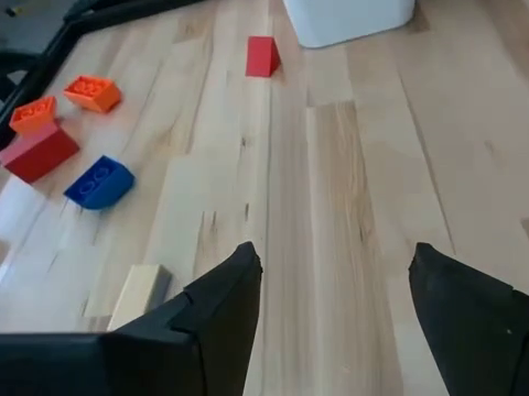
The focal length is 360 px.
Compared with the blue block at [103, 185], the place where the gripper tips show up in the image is lower.
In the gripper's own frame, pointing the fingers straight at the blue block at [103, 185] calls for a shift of 17.7 cm to the left and 3.3 cm down.
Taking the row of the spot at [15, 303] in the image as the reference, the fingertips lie above it.
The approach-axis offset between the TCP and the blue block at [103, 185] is 18.8 cm.
